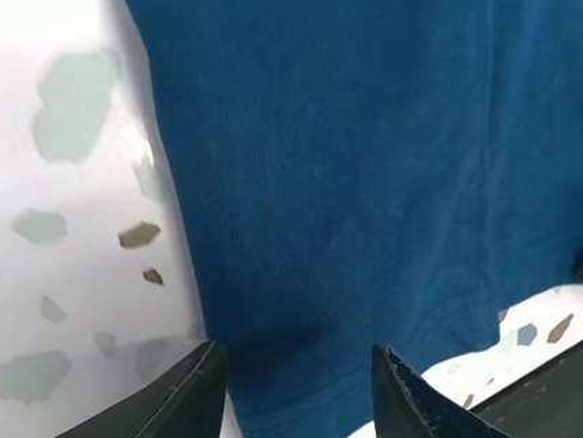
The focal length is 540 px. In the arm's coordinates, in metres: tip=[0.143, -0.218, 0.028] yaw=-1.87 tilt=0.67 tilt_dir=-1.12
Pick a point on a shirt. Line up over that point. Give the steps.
Shirt: at (401, 137)
Going straight down, the gripper lands at: (268, 326)
Offset right in the image ≈ 0.047 m
Offset up in the image ≈ 0.052 m
Image right, in the arm's axes = (cos(yaw), sin(yaw)) = (cos(-1.87), sin(-1.87)) = (-0.295, -0.956)
Image up, in the arm's axes = (-sin(yaw), cos(yaw)) = (0.956, -0.295)
Move = offset right × image right + offset up × image up = 0.047 × (-0.295, -0.956) + 0.052 × (0.956, -0.295) = (0.036, -0.060) m
New position = tip + move = (0.143, -0.218) + (0.036, -0.060) = (0.179, -0.278) m
Length of the move = √(0.036² + (-0.060)²) = 0.070 m
Lined up already (within 0.02 m)? 0.070 ≥ 0.02, so no
